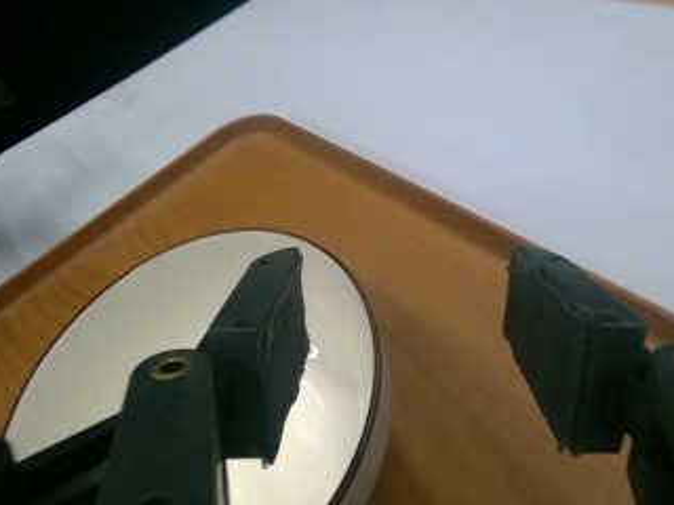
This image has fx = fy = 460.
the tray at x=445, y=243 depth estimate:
217 mm.
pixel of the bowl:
x=131, y=327
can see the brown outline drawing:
False.
